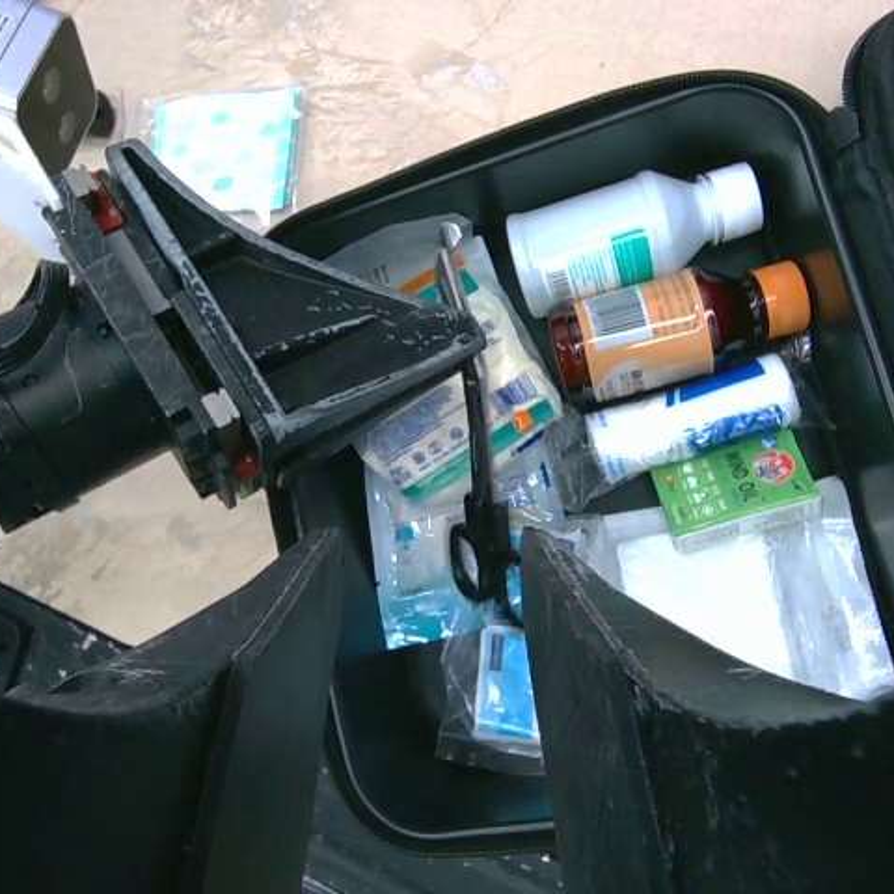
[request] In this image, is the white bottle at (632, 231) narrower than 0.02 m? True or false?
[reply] False.
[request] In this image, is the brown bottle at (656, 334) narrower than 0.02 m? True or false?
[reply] False.
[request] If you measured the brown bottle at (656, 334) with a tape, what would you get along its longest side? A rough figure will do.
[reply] 0.10 m.
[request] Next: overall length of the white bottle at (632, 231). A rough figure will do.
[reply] 0.10 m.
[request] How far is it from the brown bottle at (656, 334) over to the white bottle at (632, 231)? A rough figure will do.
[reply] 0.04 m.
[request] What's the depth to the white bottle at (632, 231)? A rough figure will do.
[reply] 0.29 m.
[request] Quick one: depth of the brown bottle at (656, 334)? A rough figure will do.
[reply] 0.28 m.
